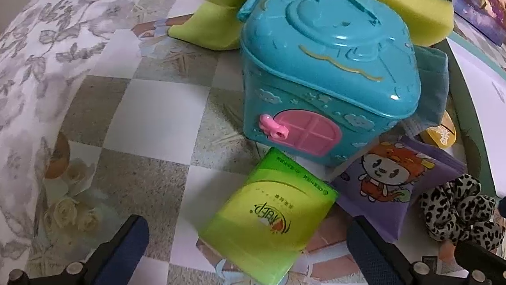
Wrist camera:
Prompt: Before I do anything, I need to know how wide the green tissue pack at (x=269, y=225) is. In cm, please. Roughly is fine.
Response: About 5 cm across.

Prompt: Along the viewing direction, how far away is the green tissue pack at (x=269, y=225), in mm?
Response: That's 112 mm.

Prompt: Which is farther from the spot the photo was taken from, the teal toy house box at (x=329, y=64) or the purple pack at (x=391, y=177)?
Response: That's the purple pack.

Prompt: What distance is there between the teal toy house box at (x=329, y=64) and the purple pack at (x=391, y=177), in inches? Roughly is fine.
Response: Roughly 3 in.

